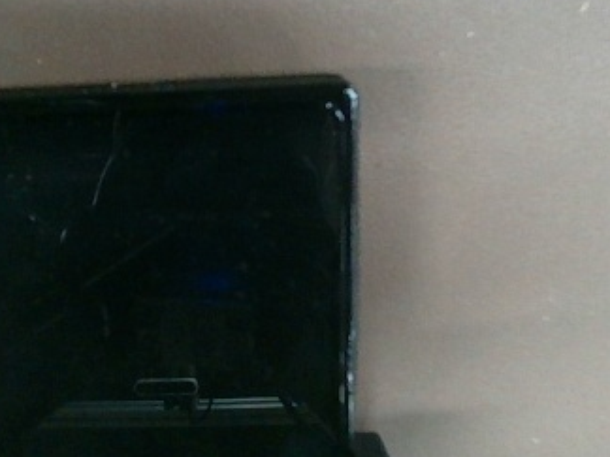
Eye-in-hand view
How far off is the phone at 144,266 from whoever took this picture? 0.12 m.
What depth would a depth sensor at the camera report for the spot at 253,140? 0.11 m.
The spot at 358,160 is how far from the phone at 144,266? 0.04 m.
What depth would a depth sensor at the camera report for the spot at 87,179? 0.11 m.
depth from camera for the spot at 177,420 0.13 m.
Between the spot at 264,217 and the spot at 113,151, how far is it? 0.03 m.
